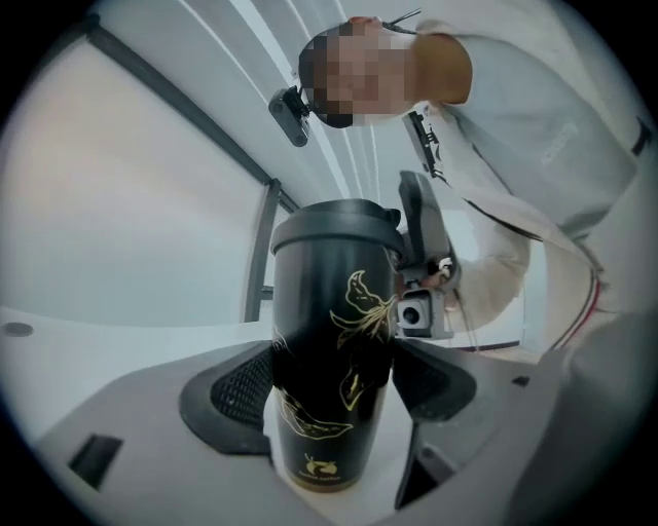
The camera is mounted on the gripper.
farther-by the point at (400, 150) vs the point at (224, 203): 14.6 cm
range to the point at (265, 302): 121.2 cm
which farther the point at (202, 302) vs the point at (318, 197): The point at (318, 197)
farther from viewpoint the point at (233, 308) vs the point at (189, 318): The point at (233, 308)
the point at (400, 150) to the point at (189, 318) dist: 179.8 cm
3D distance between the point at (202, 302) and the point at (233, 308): 23.9 cm
